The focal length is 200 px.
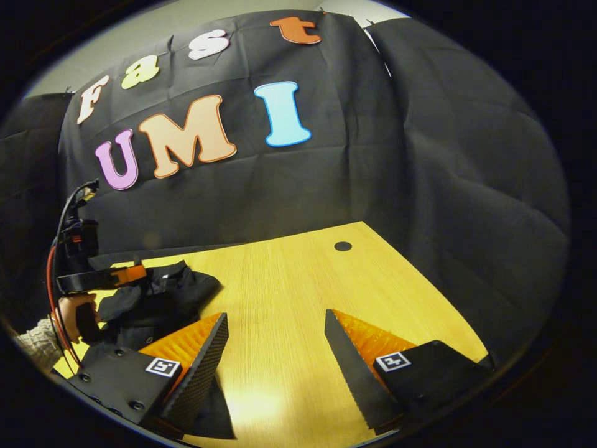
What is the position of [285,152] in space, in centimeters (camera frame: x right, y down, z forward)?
(-4.0, -29.1, 68.9)

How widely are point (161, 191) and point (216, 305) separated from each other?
0.607 metres

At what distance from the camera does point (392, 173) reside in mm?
732

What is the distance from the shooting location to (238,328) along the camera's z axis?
0.331 meters

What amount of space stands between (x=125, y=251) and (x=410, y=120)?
1475mm

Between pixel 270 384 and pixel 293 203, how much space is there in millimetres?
647

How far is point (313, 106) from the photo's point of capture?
2.062 ft

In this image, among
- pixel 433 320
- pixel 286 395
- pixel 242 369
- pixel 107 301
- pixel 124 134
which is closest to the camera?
pixel 286 395

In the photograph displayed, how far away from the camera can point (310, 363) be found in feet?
0.825

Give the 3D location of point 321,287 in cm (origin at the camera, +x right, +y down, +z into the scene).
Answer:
(5.4, 15.8, 43.5)

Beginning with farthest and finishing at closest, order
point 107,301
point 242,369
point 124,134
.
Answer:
point 124,134 > point 107,301 > point 242,369

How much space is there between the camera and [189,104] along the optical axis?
58.4cm

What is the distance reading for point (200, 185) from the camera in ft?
2.329

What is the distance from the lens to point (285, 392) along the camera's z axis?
0.199 meters

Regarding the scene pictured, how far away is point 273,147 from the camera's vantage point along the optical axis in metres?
0.682

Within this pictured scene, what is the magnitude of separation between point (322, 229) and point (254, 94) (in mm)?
619

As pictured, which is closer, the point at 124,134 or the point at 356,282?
the point at 356,282

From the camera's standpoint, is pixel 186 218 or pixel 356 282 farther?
pixel 186 218

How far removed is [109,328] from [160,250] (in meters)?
0.590

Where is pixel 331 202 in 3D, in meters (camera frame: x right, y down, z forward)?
(0.123, -0.093, 0.758)

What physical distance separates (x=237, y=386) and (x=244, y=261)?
0.407 m

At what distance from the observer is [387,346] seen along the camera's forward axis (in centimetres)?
8.7

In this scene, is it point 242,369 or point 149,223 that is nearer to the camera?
point 242,369
